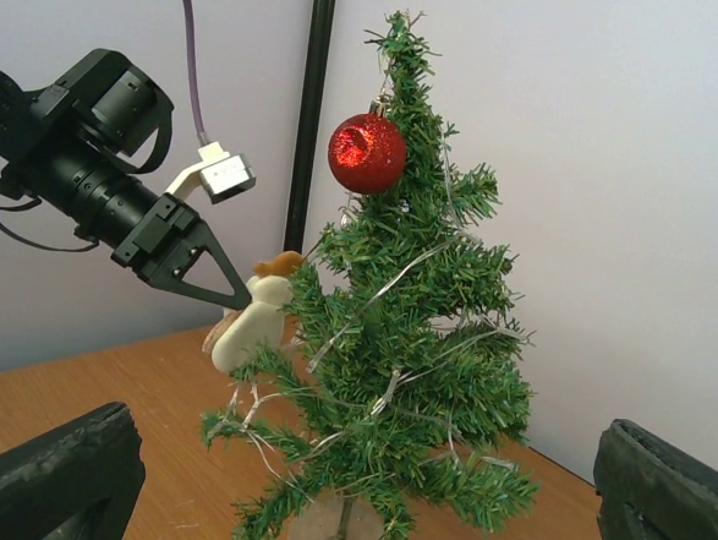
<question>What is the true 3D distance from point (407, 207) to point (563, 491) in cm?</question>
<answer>49.9 cm</answer>
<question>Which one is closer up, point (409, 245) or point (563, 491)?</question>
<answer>point (409, 245)</answer>
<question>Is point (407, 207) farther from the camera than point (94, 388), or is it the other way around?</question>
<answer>point (94, 388)</answer>
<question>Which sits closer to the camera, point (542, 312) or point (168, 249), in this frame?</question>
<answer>point (168, 249)</answer>
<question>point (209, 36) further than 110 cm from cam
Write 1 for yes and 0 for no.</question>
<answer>0</answer>
